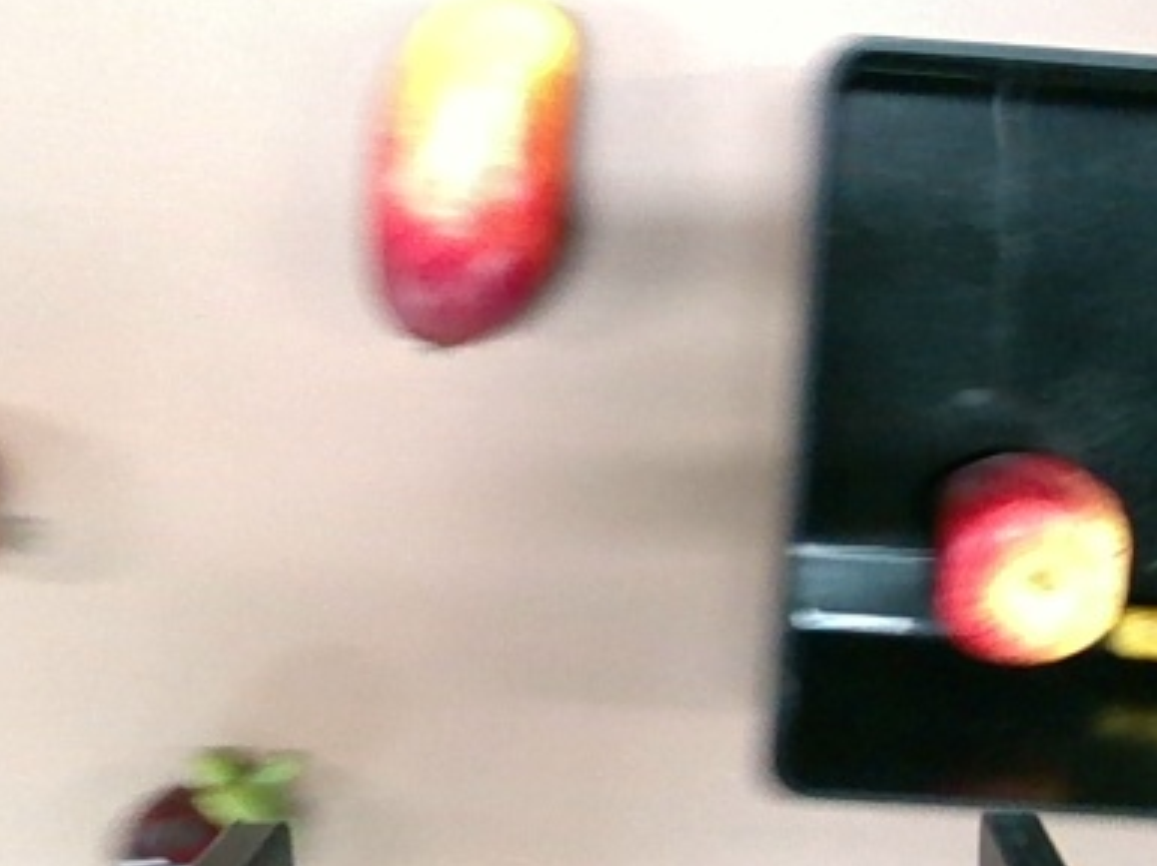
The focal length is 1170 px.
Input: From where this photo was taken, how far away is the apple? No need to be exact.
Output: ~40 cm.
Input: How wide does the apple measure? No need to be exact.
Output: ~7 cm.
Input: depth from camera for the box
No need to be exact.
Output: ~42 cm.
